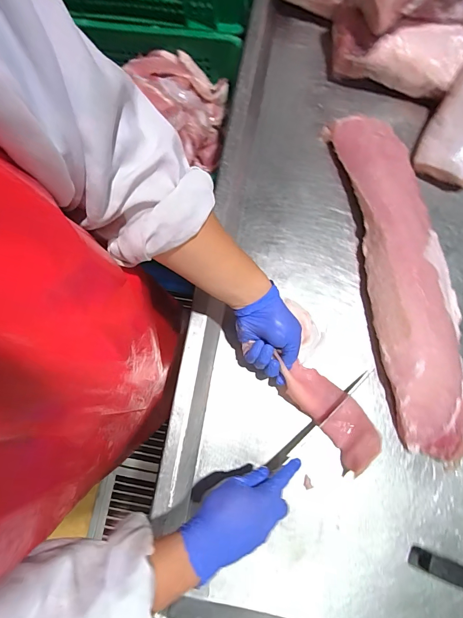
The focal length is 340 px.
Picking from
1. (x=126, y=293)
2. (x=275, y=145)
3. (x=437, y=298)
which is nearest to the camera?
(x=126, y=293)

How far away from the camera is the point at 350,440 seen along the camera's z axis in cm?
49.1

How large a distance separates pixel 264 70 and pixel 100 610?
84.3 cm

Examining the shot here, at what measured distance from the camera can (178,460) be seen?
1.541 ft

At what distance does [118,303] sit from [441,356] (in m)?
0.455

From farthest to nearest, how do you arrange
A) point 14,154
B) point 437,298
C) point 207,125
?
point 207,125 → point 437,298 → point 14,154

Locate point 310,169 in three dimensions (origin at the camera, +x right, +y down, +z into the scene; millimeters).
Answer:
(142, -247, 648)

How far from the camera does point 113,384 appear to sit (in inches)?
11.60

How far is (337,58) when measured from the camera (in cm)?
66.8

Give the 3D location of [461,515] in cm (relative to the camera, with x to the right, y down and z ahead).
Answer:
(33.2, 29.9, 47.6)

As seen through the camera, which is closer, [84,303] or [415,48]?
[84,303]

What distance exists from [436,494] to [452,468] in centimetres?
4.6

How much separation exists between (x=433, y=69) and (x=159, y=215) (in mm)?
598

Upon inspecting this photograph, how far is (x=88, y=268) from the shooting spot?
266mm

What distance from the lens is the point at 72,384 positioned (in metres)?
0.247

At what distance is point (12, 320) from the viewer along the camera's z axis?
19.7 cm

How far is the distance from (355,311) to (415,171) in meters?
0.286

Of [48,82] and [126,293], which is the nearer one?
[48,82]

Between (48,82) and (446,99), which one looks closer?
(48,82)

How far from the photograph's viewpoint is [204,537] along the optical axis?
1.113ft

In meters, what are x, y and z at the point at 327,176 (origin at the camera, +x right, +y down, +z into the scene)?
(0.170, -0.230, 0.639)

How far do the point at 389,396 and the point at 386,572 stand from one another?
247 mm

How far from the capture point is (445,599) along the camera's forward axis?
0.441 meters
